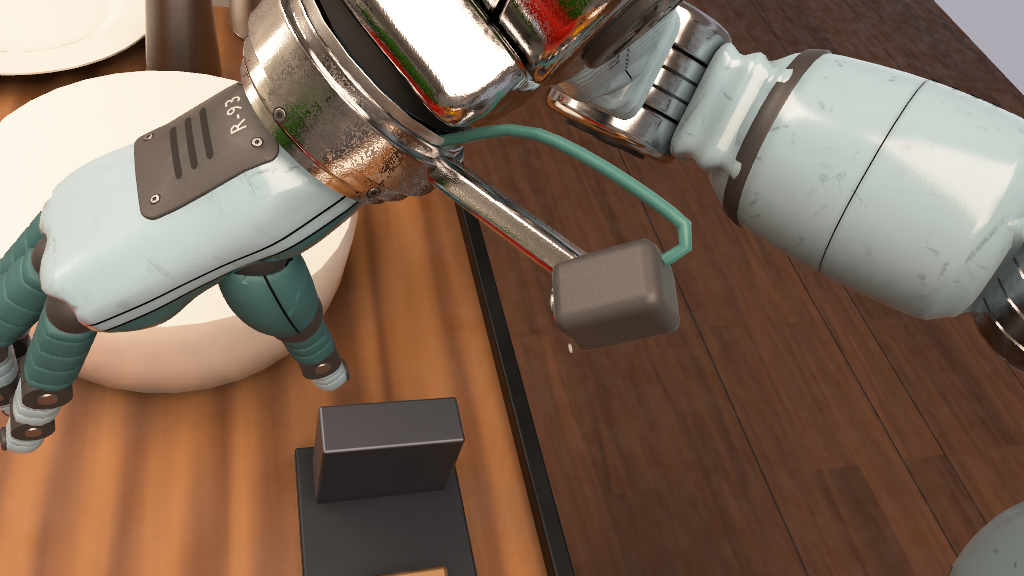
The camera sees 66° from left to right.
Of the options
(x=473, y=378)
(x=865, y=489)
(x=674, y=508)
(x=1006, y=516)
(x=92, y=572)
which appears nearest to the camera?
(x=92, y=572)

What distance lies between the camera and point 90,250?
204 millimetres

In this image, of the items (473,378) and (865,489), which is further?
(865,489)

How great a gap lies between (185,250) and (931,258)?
14.21 inches

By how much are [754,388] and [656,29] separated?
170.7cm

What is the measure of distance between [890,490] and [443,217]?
1552 millimetres

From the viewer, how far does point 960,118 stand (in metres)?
0.406

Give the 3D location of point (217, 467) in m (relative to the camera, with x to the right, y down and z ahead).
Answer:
(-0.180, 0.109, 0.482)

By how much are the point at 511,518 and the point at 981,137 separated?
0.344 meters

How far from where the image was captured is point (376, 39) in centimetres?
18.1

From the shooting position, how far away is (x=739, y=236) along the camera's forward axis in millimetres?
2243

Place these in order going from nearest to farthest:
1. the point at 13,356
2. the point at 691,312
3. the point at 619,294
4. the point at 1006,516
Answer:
the point at 619,294 < the point at 13,356 < the point at 1006,516 < the point at 691,312

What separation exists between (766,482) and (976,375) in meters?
0.808

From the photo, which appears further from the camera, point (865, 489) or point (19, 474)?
point (865, 489)

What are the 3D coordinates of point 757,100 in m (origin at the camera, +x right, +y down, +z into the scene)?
(0.140, -0.107, 0.449)

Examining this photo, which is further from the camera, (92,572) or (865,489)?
(865,489)

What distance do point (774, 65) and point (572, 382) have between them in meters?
1.360

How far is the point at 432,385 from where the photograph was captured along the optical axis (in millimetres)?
556

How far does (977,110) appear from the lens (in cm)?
41.0

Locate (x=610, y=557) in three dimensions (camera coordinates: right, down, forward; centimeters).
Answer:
(19.1, 52.3, 153.2)

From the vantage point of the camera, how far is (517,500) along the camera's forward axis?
1.692ft

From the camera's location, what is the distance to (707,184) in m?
2.361

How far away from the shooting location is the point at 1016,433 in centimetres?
201.3
